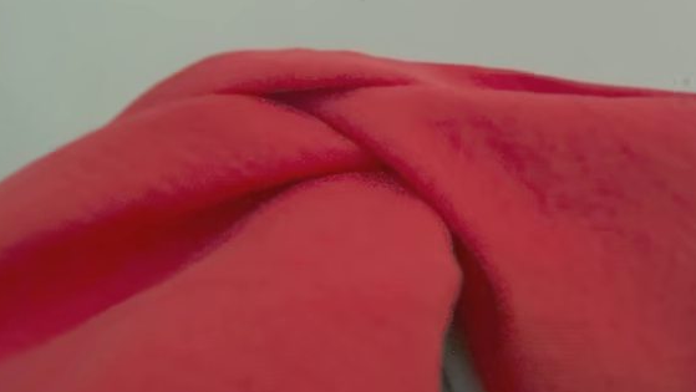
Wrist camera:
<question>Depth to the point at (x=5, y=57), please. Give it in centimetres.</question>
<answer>~56.9 cm</answer>
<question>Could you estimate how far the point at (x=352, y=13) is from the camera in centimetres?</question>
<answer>~58.7 cm</answer>
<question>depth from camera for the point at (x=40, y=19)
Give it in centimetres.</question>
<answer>~56.0 cm</answer>
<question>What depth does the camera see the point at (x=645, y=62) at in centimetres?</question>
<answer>~62.5 cm</answer>
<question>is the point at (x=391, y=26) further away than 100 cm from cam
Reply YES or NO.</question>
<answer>NO</answer>
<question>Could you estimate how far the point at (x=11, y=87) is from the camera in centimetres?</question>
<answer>~58.0 cm</answer>
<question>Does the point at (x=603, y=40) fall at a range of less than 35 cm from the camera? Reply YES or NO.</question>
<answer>NO</answer>
